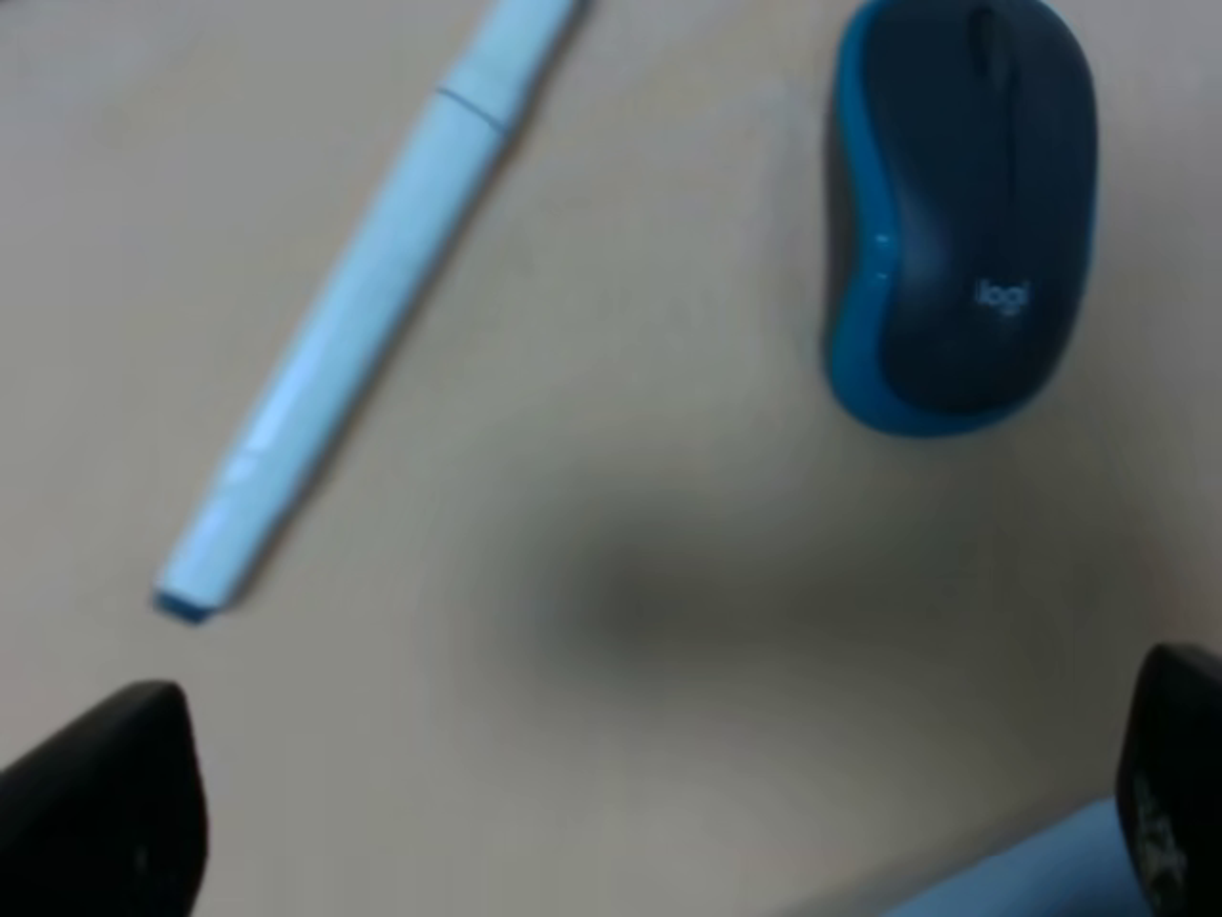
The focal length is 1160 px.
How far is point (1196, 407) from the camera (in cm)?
29.5
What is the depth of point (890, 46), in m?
0.24
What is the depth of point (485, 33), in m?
0.24
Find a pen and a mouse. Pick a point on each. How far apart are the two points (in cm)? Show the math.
Pen: pixel (361, 304), depth: about 24.3 cm
Mouse: pixel (963, 211), depth: about 23.7 cm
Difference in the image plane: about 12.5 cm
Depth difference = 24.3 - 23.7 = 0.6 cm
Total distance = sqrt(difference in the image plane^2 + depth difference^2) = sqrt(12.5^2 + 0.6^2) = 12.5 cm
